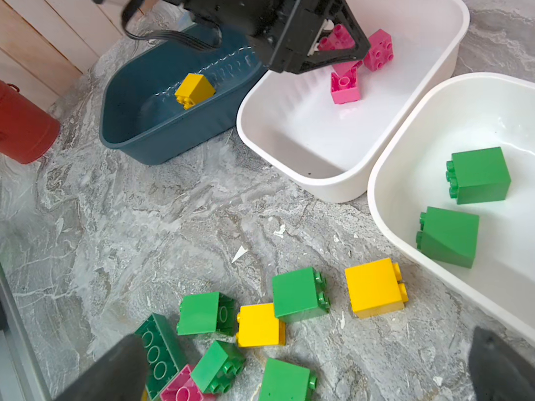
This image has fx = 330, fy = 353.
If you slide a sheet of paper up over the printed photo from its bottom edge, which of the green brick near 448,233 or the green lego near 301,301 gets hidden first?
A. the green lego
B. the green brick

A

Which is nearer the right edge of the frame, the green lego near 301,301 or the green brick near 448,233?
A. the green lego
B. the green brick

B

